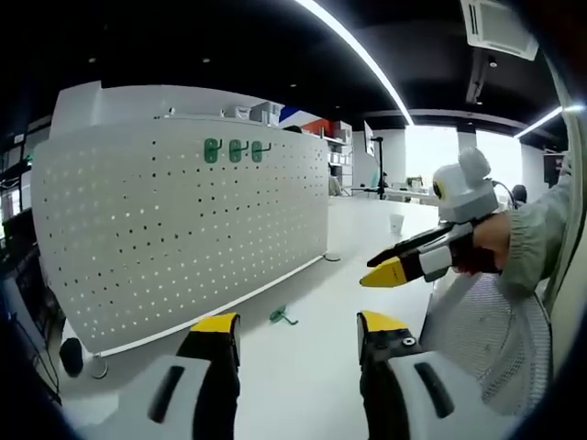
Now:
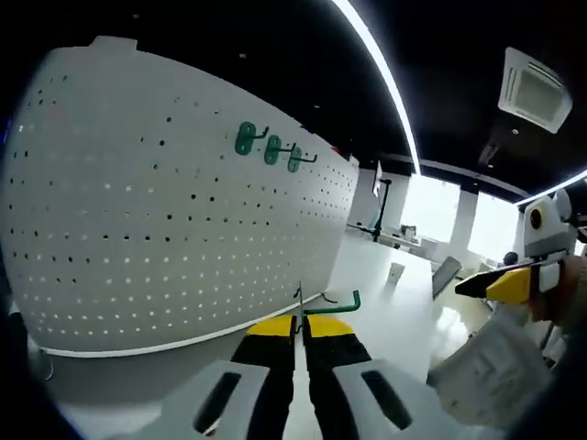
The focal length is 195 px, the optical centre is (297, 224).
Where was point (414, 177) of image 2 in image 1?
[408, 128]
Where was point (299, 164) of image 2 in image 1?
[262, 154]
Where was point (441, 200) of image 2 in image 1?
[440, 145]
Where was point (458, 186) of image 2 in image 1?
[453, 128]
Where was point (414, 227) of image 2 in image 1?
[419, 178]
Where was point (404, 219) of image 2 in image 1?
[409, 171]
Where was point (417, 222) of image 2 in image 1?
[422, 172]
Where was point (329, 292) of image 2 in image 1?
[330, 253]
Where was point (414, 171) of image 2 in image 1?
[406, 123]
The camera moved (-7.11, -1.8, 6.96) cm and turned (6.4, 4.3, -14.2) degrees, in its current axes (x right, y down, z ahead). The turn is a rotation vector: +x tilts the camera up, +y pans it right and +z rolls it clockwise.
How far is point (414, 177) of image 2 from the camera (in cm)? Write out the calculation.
In image 1: (408, 128)
Lens distortion: too large to triangulate
Depth ≈ 487.5 cm
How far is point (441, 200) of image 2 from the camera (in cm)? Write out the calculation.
In image 1: (440, 145)
Lens distortion: too large to triangulate
Depth ≈ 431.9 cm
